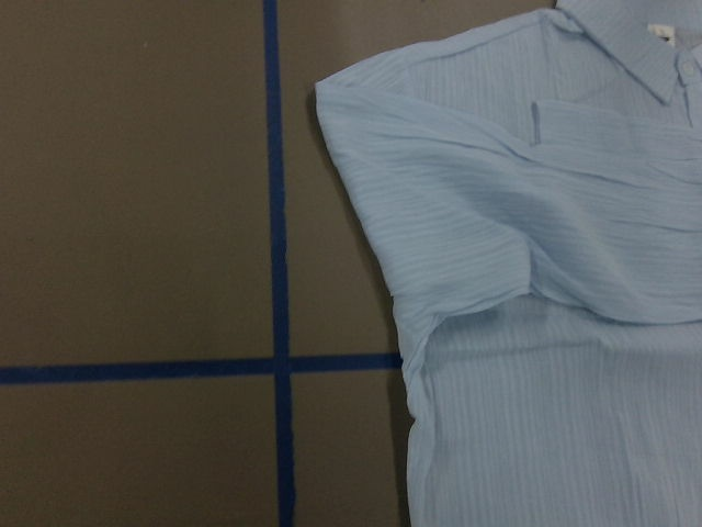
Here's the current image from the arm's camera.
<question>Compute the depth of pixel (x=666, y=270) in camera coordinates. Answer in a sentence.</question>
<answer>Seen from the camera, pixel (x=666, y=270) lies at a depth of 0.369 m.</answer>
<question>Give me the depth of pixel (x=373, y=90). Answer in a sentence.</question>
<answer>From the viewpoint of this photo, pixel (x=373, y=90) is 0.366 m away.</answer>
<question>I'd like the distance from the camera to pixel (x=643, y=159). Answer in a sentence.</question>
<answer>Along the camera's viewing axis, pixel (x=643, y=159) is 0.394 m out.</answer>
